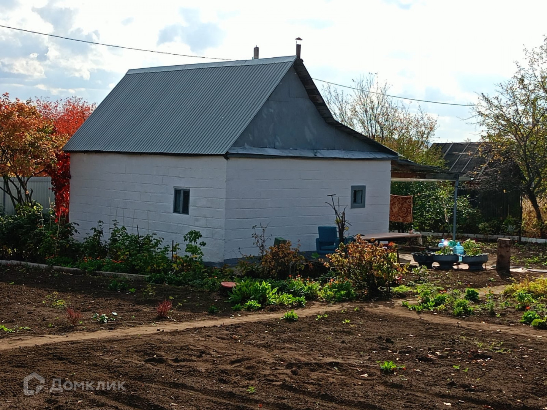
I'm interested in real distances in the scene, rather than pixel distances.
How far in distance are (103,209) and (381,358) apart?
13.0 m

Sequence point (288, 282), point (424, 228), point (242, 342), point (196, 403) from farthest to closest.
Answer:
point (424, 228) > point (288, 282) > point (242, 342) > point (196, 403)

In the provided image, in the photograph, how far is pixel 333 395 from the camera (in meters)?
6.75

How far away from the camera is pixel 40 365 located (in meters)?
7.51

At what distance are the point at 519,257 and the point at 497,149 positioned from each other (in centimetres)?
715

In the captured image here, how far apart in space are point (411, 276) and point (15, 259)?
33.3 ft

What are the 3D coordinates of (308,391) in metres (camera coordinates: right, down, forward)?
(0.36, 1.92, 6.90)

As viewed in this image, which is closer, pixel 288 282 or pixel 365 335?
pixel 365 335

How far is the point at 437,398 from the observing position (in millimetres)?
6734

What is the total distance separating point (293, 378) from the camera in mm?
7312

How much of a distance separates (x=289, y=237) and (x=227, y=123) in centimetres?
340

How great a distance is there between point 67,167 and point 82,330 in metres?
12.3

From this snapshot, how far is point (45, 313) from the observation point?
425 inches

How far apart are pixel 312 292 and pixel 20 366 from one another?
20.5ft

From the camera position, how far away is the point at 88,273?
1524 cm

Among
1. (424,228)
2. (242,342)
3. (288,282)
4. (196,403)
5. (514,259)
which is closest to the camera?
(196,403)

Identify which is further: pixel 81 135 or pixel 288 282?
pixel 81 135

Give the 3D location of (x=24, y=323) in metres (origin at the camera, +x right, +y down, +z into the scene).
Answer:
(-3.71, 1.76, 9.98)

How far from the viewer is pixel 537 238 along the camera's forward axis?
23938 millimetres

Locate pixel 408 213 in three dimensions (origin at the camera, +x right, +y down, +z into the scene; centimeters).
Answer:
(486, 31, 2417)

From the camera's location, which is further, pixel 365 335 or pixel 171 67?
pixel 171 67

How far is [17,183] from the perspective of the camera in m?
22.9

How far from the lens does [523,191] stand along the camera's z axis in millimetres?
24734
